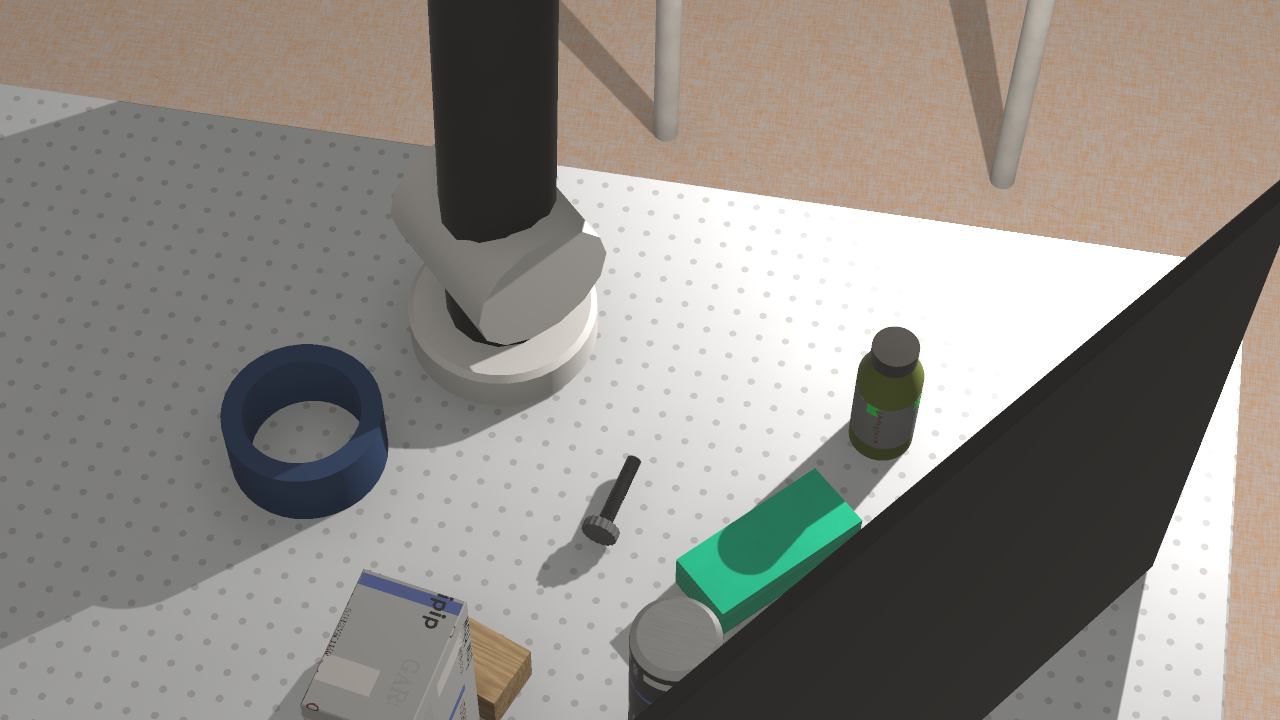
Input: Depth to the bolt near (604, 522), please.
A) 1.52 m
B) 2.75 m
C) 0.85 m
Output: A
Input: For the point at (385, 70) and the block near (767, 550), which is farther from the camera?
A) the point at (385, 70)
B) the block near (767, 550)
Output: A
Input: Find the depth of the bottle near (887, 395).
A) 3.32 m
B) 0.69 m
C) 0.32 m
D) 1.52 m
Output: D
